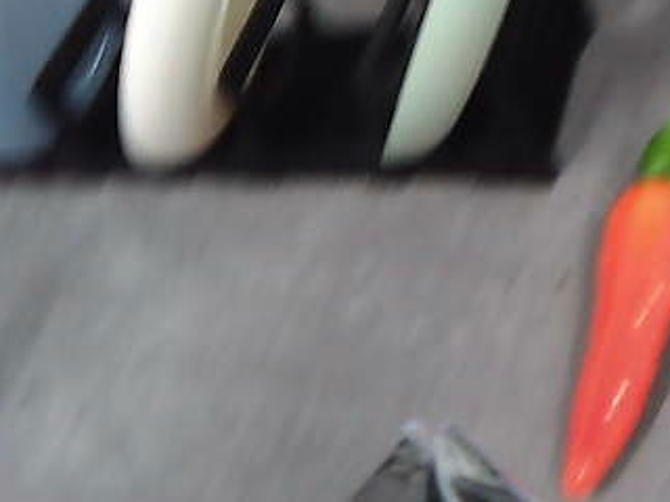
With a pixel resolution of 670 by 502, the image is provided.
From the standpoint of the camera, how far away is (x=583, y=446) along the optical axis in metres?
0.36

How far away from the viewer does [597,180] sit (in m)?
0.46

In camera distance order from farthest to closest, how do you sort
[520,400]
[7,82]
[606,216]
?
[7,82], [606,216], [520,400]

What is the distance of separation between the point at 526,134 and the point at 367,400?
147 millimetres

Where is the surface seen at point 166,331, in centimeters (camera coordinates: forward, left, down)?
(52.2, 9.0, 4.4)

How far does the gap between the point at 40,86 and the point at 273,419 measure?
25.8 cm

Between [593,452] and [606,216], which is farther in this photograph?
[606,216]

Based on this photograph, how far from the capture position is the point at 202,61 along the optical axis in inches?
18.41

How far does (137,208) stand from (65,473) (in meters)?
0.18

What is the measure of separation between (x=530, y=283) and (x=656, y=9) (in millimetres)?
181

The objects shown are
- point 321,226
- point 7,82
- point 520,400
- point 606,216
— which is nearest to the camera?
point 520,400

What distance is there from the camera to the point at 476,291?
1.474 ft

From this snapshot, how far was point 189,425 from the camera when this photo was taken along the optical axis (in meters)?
0.48

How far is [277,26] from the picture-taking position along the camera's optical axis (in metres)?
0.60

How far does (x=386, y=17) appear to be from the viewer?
483 millimetres

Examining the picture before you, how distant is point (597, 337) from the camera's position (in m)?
0.38

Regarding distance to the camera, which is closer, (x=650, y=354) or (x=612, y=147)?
(x=650, y=354)

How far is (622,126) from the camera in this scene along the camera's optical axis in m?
0.47

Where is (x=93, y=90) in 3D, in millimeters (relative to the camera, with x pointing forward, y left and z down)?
(622, 152, -101)

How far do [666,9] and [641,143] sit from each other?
0.09m

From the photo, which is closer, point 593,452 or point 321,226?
point 593,452

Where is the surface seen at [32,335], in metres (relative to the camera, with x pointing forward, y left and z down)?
(0.567, 0.173, 0.049)

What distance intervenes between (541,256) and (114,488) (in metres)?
0.24
